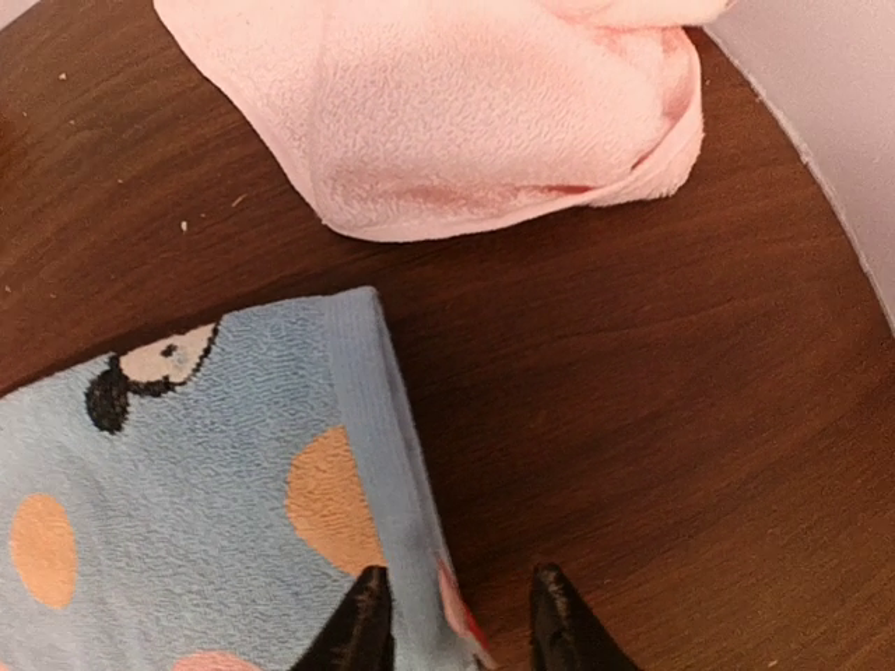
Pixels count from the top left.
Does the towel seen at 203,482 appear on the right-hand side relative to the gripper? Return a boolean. false
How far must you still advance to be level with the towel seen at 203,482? about 28mm
